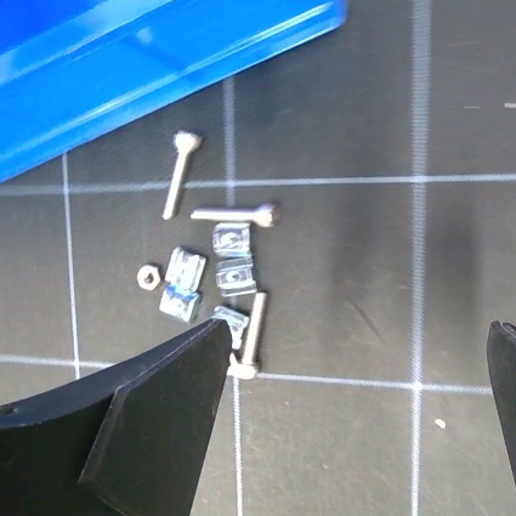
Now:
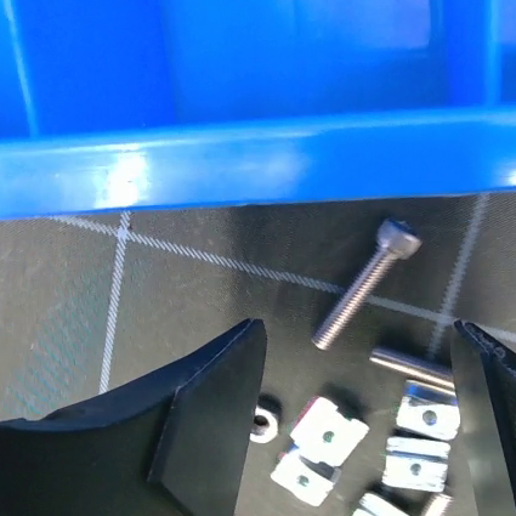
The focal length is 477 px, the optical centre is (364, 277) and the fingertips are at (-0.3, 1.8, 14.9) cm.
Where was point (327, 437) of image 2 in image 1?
[183, 272]
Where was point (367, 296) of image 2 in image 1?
[182, 183]
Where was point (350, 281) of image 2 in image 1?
[170, 176]
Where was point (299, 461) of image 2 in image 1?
[175, 297]
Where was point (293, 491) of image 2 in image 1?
[175, 315]
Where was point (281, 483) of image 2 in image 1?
[166, 312]
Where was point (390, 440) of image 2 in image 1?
[219, 264]
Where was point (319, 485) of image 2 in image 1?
[189, 307]
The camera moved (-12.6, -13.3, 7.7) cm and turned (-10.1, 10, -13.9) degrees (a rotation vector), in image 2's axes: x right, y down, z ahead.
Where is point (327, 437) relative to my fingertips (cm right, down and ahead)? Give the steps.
Match in image 1: (183, 272)
Lens distortion: small
With the camera's turn undone = (183, 272) rotated by (10.1, -10, 13.9) degrees = (92, 123)
Shift in y = 123 - 437 = -314 px
Pixels from centre = 123 - 277 = -154 px
Depth = (focal length · move down - pixels from centre · move ahead) / shift = (477 · (-13.3) - (-154) · 7.7) / (-314) = (-6344.1 - (-1185.8)) / (-314) = -5158.3 / (-314) = 16.4 cm
Right of the camera = (x - centre x) · depth / focal length = (327 - 364) · 16.4 / 477 = -1.3 cm
Down from the camera = (y - centre y) · depth / focal length = (437 - 277) · 16.4 / 477 = 5.5 cm
From the fingertips = (right, down, depth) - fingertips = (-1.3, 5.5, 16.4) - (-0.3, 1.8, 14.9) = (-1.0, 3.7, 1.5) cm
Between the fingers? no
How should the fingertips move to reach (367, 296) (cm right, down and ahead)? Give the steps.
Match in image 1: (182, 183)
Lens distortion: small
With the camera's turn undone = (182, 183) rotated by (10.1, -10, 13.9) degrees = (108, 20)
Shift in y = 20 - 296 = -276 px
Pixels from centre = 20 - 277 = -257 px
Depth = (focal length · move down - pixels from centre · move ahead) / shift = (477 · (-13.3) - (-257) · 7.7) / (-276) = (-6344.1 - (-1978.9)) / (-276) = -4365.2 / (-276) = 15.8 cm
Right of the camera = (x - centre x) · depth / focal length = (367 - 364) · 15.8 / 477 = 0.1 cm
Down from the camera = (y - centre y) · depth / focal length = (296 - 277) · 15.8 / 477 = 0.6 cm
From the fingertips = (right, down, depth) - fingertips = (0.1, 0.6, 15.8) - (-0.3, 1.8, 14.9) = (0.4, -1.2, 0.9) cm
Between the fingers? maybe
